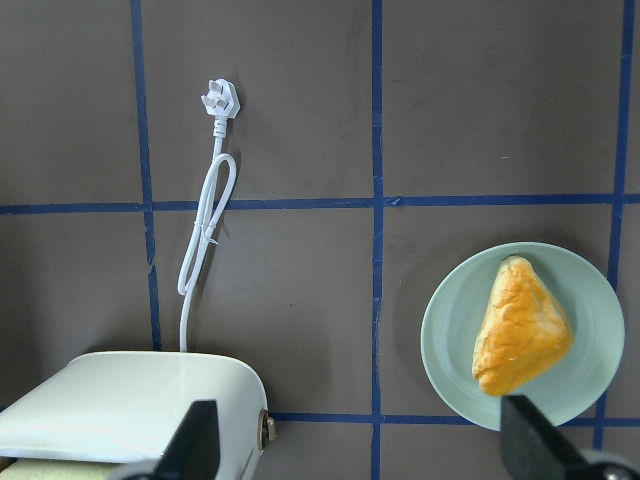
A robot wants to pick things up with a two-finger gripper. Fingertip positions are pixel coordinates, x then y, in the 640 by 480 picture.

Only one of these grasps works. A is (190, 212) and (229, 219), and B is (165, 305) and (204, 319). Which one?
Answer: A

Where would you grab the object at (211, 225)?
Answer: [[185, 230], [226, 245]]

